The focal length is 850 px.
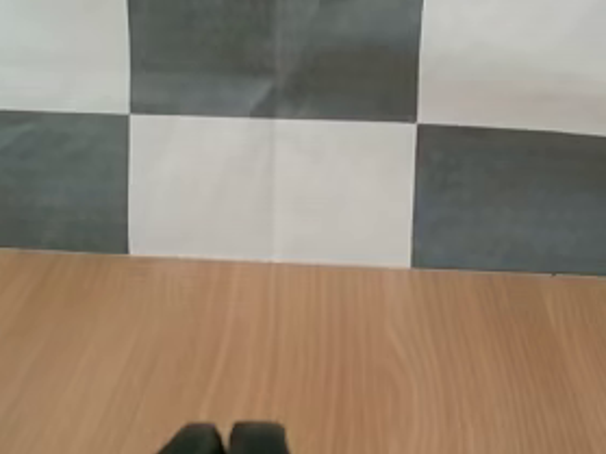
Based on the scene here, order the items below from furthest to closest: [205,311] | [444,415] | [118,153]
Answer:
[118,153] > [205,311] > [444,415]

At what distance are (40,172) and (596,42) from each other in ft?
0.993

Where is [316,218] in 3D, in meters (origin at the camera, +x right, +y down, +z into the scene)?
(0.008, -0.005, 0.472)

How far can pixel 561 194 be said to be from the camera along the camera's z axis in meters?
0.446

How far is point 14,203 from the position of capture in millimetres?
473

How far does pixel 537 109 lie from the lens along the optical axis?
43.1cm

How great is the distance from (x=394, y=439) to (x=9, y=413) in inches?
5.88

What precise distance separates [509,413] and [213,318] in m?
0.136

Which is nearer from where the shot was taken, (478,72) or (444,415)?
(444,415)

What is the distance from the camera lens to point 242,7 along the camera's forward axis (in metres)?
0.436

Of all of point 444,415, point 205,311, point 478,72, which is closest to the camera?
point 444,415

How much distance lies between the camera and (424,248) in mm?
472

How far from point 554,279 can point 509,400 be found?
107 millimetres

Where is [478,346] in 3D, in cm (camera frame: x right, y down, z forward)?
(8.1, 5.5, 38.3)

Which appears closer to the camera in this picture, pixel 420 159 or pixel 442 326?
pixel 442 326

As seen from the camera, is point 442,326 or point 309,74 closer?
point 442,326

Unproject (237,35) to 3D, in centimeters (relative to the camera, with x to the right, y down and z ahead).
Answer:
(-3.4, -10.0, 44.2)

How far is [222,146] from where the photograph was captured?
1.519ft

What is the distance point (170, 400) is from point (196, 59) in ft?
0.635

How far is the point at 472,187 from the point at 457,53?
74mm

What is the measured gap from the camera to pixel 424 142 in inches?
17.72

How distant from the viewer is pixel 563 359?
38.1 centimetres

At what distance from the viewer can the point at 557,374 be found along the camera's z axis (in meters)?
0.372
